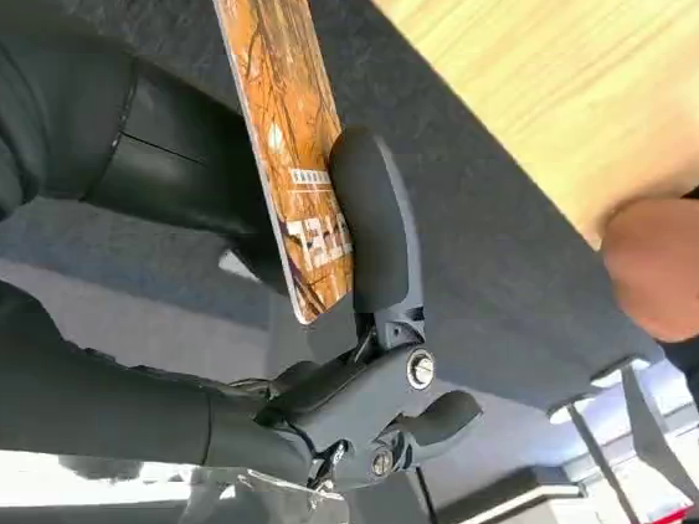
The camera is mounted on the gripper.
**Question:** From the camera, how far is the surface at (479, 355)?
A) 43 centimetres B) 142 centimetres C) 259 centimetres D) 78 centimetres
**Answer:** C

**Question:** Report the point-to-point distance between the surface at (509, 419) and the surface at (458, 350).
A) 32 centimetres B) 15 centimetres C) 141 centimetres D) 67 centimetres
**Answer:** C

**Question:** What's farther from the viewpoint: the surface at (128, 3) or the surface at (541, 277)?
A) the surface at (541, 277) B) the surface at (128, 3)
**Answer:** A

